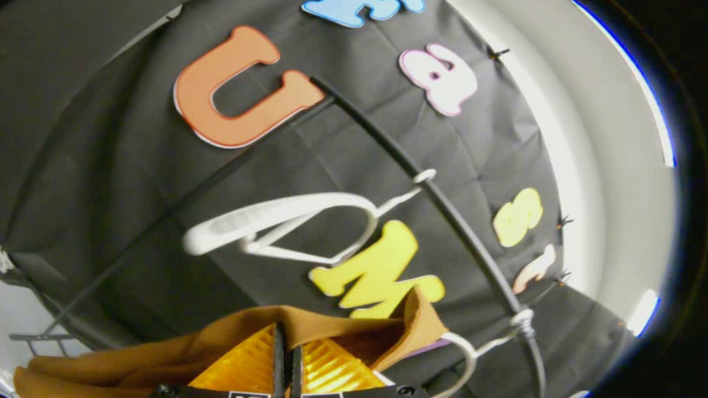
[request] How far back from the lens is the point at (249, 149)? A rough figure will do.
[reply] 32 cm
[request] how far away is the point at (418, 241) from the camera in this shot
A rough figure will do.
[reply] 64 cm
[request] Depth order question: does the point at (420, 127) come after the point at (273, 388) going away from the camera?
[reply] yes
